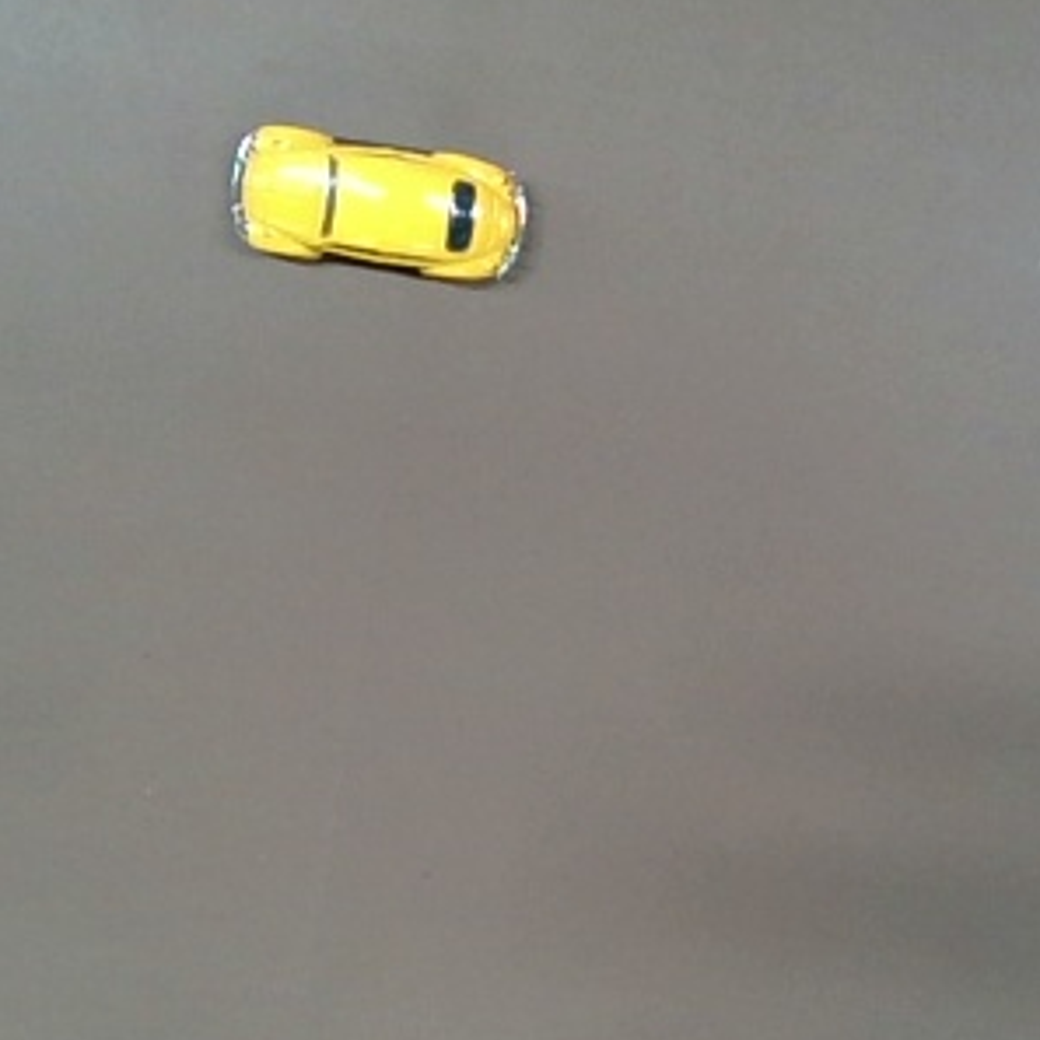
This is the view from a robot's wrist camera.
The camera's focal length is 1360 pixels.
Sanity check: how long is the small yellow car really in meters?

0.112 m

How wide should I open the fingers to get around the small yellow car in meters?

0.043 m

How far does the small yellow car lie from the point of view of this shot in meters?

0.508 m

